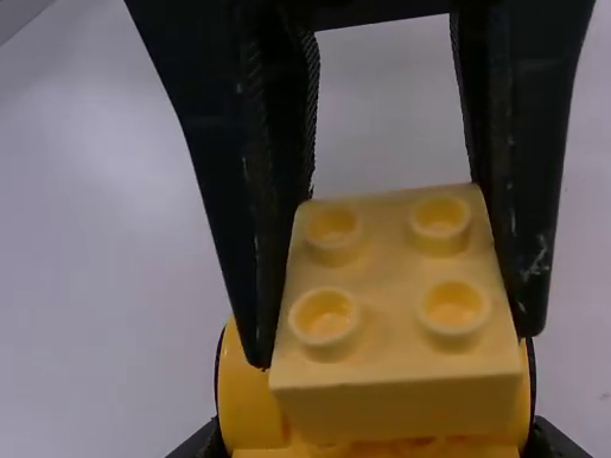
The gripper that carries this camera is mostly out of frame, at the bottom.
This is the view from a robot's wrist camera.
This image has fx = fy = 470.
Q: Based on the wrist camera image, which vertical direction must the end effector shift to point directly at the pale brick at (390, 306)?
Move up in the image.
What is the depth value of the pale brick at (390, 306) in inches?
It's roughly 2.7 in from the lens.
